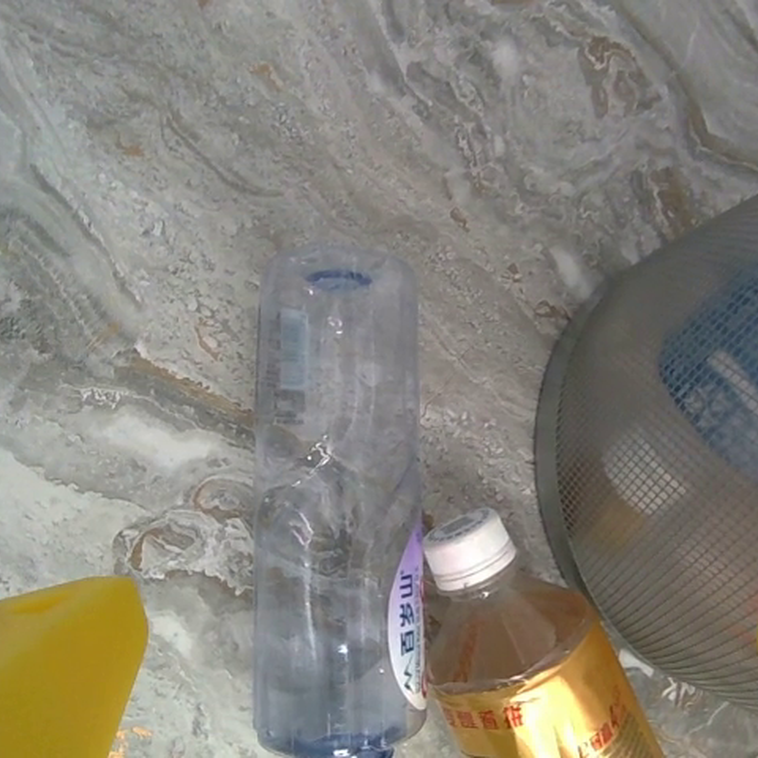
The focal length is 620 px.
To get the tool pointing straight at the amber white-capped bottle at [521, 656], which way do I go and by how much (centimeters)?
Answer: 2.4 to the right, 9.5 down
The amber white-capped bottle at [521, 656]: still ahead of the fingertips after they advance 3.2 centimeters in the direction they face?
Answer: yes
